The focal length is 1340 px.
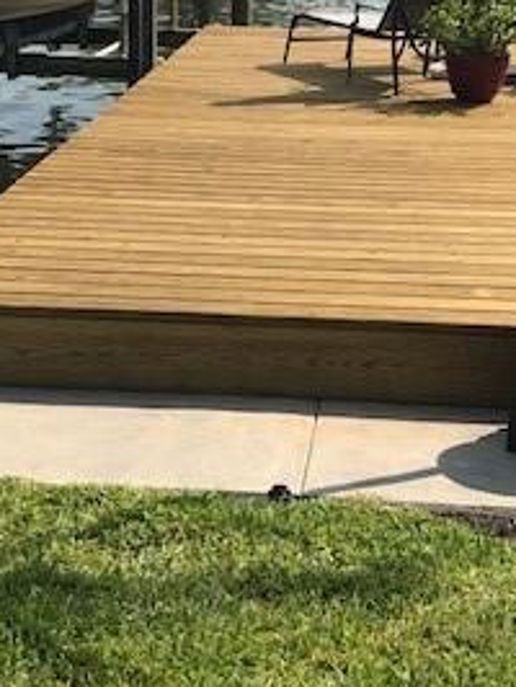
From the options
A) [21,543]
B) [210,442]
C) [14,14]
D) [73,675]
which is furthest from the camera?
[14,14]

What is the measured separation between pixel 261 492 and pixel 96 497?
0.47m

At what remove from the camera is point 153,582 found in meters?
3.19

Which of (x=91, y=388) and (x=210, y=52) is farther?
(x=210, y=52)

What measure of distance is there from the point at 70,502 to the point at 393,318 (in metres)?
1.35

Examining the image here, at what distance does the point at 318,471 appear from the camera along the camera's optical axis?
13.0 ft

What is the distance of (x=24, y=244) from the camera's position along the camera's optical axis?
17.3ft

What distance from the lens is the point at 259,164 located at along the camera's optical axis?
22.2ft

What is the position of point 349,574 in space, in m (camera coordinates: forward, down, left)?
(3.26, 0.56, -0.22)

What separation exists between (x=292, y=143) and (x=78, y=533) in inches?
166

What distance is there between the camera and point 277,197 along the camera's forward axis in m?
6.11

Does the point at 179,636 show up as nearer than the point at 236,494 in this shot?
Yes

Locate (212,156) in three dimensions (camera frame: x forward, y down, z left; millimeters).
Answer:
(6945, -975, 235)

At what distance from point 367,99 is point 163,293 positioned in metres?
4.39

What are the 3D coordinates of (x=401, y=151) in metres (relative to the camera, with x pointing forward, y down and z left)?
(7.11, -1.03, -0.76)

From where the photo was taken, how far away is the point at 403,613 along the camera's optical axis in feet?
10.1

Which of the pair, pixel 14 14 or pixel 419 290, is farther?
pixel 14 14

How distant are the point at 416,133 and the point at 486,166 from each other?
0.92 m

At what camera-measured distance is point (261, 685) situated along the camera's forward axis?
2758 millimetres

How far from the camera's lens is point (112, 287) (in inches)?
187

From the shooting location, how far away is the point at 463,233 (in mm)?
5515

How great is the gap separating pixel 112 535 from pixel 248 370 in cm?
123

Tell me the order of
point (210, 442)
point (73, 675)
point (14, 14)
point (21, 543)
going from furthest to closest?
point (14, 14)
point (210, 442)
point (21, 543)
point (73, 675)
